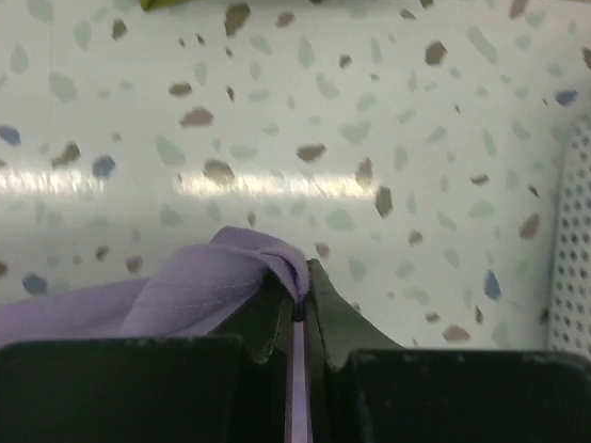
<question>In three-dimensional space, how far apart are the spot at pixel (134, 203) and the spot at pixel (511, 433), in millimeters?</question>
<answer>263 mm</answer>
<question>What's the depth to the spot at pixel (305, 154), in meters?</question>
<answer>0.281 m</answer>
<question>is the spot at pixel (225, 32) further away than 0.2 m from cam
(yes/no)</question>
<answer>yes</answer>
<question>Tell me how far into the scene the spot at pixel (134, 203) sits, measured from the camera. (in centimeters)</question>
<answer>26.4 cm</answer>
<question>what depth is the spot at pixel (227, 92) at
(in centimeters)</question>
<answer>27.2 cm</answer>
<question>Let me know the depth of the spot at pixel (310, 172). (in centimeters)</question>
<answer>28.1 cm</answer>
